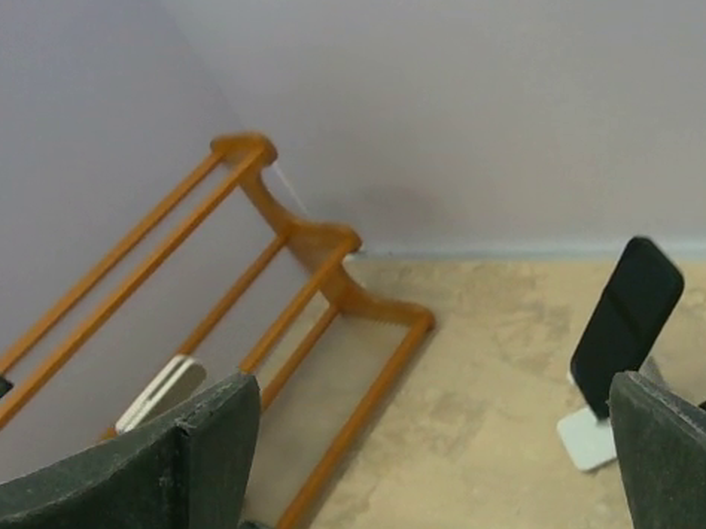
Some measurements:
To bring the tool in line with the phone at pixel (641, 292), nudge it right.
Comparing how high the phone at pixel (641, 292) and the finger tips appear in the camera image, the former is higher.
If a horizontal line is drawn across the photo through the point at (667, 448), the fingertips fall above it.
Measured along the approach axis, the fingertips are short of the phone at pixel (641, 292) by 25.7 centimeters.
